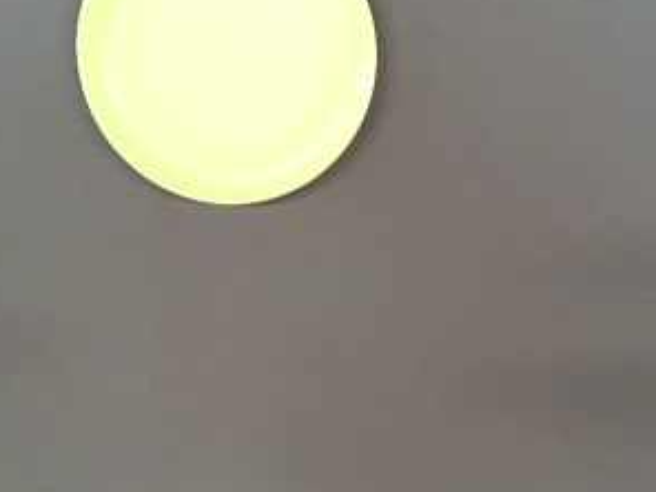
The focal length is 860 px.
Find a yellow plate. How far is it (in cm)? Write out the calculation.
Position in the image: (229, 45)
Edges: (78, 49), (375, 49)
Size in pixels = 375 - 78 = 297 px
Real size ≈ 18.4 cm
Depth = focal length × real size / size in pixels = 860 × 18.4 / 297 = 53.3 cm
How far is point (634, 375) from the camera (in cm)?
59.5
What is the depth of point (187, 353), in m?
0.597
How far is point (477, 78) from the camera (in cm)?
54.3
